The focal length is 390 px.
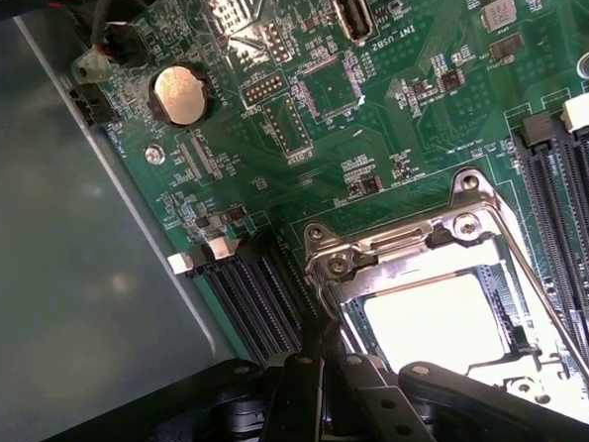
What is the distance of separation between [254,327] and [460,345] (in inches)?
3.24

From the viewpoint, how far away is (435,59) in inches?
4.56

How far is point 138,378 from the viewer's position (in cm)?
13.5

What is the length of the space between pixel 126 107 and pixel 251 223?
65mm

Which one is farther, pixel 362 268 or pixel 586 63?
pixel 362 268

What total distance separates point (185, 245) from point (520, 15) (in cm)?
14.0

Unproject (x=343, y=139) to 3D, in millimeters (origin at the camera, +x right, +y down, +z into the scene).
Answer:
(16, -28, 132)

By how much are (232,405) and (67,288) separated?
0.07 metres

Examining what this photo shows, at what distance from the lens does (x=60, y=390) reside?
4.34 inches

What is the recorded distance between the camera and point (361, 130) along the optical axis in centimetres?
12.9

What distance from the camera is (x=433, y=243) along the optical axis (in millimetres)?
133

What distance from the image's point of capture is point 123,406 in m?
0.09

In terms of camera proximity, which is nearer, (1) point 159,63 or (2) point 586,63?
(2) point 586,63

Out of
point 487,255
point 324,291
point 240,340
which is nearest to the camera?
point 487,255

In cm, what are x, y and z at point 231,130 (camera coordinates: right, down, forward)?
(-2.3, -3.3, 14.0)

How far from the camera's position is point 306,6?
118 millimetres

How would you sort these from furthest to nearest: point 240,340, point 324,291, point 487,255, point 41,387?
point 240,340 > point 324,291 > point 487,255 > point 41,387

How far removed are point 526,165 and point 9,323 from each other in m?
0.15

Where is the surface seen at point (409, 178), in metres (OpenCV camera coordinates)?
(0.038, -0.014, 0.132)

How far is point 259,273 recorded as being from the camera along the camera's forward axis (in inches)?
6.15

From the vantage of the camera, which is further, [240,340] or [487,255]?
[240,340]

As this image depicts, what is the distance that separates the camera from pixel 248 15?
123 millimetres

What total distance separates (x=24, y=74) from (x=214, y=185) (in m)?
0.07
